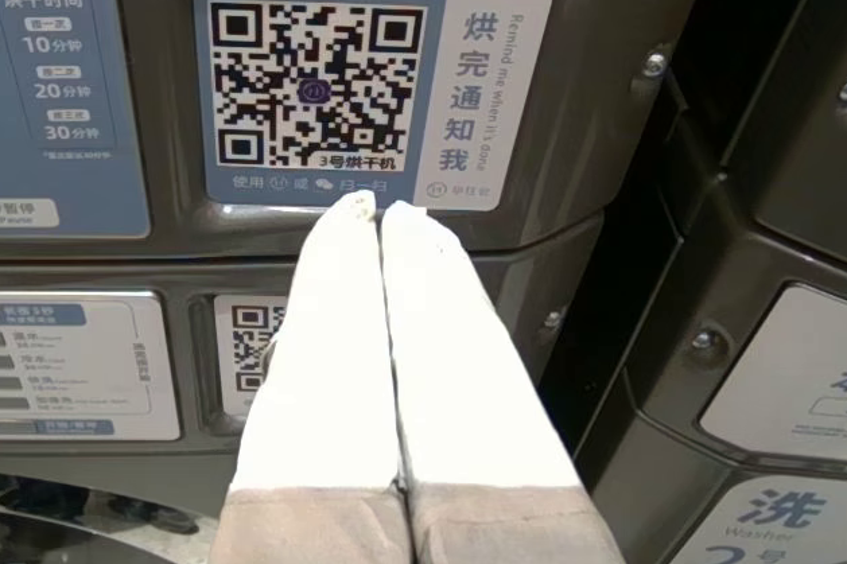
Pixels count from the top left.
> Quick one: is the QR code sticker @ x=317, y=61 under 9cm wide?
Yes.
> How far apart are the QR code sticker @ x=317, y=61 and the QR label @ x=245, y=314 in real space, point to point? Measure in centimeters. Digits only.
12.0
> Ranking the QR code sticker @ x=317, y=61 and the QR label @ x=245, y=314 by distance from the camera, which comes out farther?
QR label
